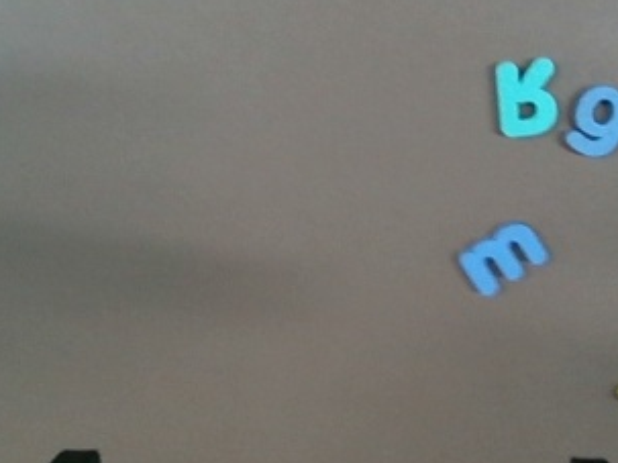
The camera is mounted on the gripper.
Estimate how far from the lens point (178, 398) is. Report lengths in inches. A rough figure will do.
16 in
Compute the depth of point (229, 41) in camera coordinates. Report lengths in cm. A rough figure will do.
37 cm
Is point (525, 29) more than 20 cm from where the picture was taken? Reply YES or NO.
YES
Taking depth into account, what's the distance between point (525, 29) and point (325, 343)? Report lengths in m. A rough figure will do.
0.18 m
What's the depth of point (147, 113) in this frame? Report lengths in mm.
378 mm
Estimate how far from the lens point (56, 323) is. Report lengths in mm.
408 mm
